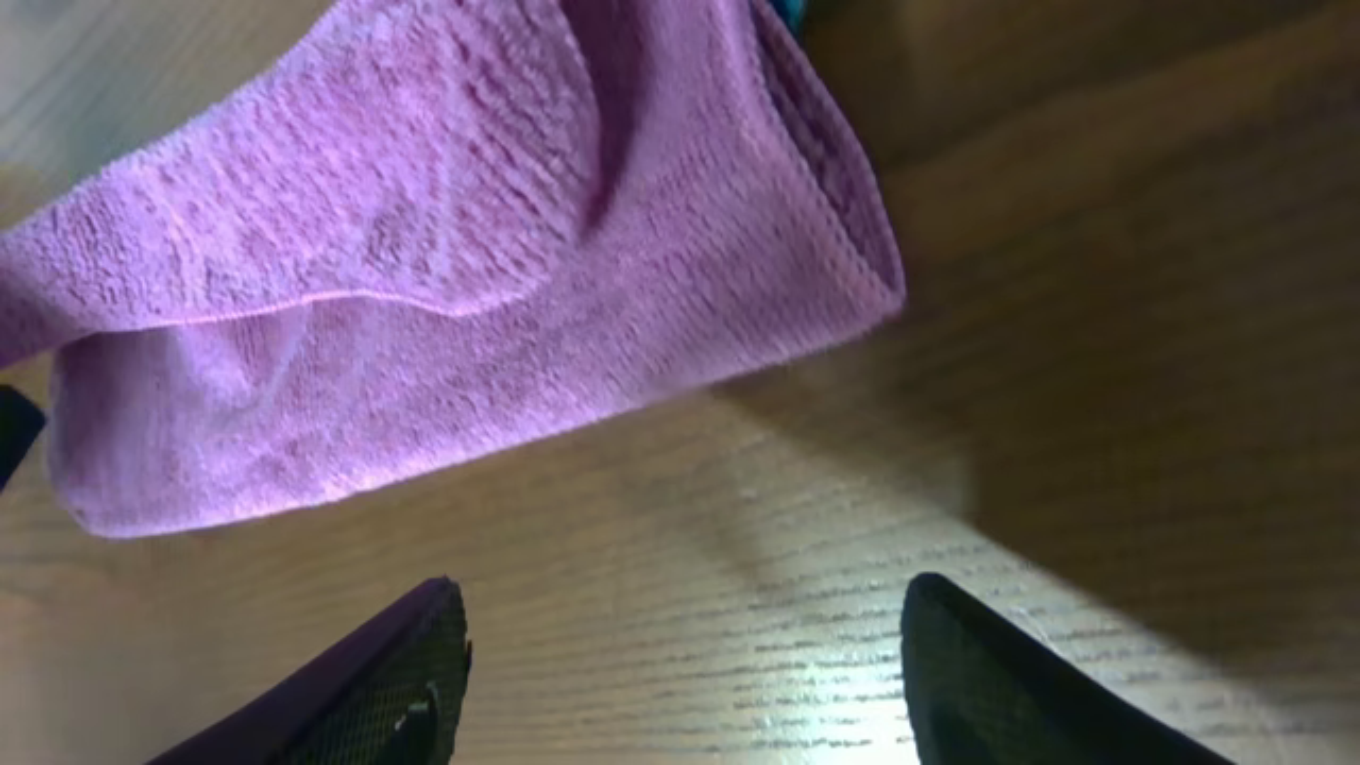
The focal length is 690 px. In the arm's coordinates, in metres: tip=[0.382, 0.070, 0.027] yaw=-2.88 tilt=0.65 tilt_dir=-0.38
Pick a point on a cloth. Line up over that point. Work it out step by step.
Cloth: pixel (517, 219)
Going straight down, the gripper lands at: (780, 559)
Gap right in the picture ≈ -0.047 m
Gap up in the picture ≈ 0.063 m
Picture right, in the arm's axes = (cos(yaw), sin(yaw)) = (cos(-2.88), sin(-2.88)) = (-0.966, -0.259)
Picture up, in the arm's axes = (-sin(yaw), cos(yaw)) = (0.259, -0.966)
Move = gap right × picture right + gap up × picture up = -0.047 × (-0.966, -0.259) + 0.063 × (0.259, -0.966) = (0.062, -0.049) m
Goal = tip + move = (0.382, 0.070) + (0.062, -0.049) = (0.444, 0.021) m
Length of the move = √(0.062² + (-0.049)²) = 0.079 m
Lined up before moving (within 0.02 m)? 0.079 ≥ 0.02, so no
